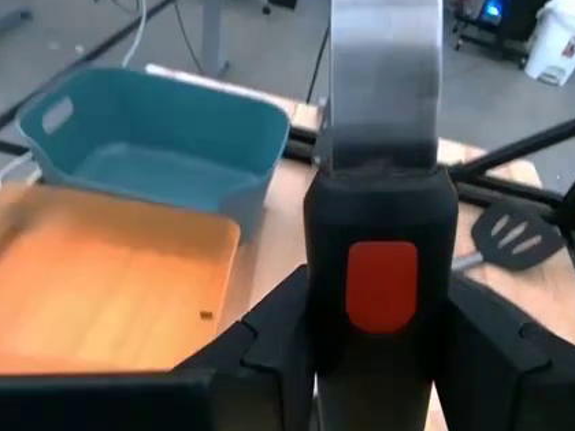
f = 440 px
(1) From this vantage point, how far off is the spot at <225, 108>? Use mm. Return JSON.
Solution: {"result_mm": 598}
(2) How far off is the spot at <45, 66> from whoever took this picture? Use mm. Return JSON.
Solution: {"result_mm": 2449}
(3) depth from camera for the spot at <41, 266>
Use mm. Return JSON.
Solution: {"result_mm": 497}
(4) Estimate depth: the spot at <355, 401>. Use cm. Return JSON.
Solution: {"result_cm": 9}
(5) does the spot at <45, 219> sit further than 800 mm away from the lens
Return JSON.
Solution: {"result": false}
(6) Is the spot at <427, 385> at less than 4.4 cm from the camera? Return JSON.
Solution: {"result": false}
